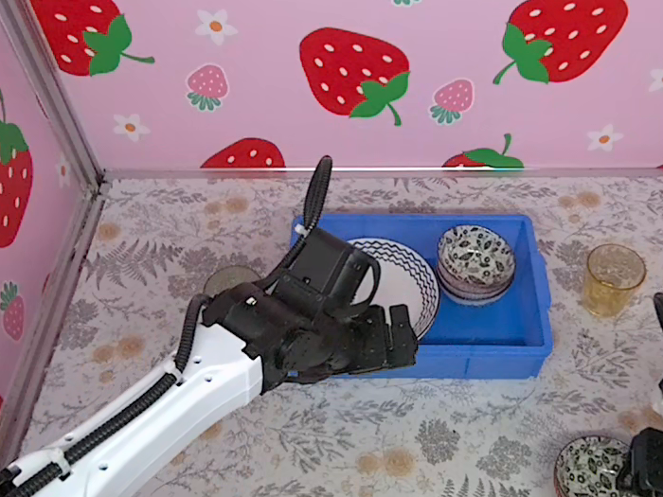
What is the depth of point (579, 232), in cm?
116.0
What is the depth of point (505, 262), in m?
1.027
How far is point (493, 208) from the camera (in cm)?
119.6
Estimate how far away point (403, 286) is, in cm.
104.7
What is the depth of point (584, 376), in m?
0.990
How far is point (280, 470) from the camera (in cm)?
90.4
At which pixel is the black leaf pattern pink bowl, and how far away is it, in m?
(476, 264), 1.053 m
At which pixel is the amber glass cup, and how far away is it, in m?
(615, 263), 1.001 m
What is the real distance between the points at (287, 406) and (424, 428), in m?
0.192
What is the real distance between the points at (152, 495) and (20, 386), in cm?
30.3
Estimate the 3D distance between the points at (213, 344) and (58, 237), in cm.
79.4
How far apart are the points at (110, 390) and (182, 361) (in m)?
0.528
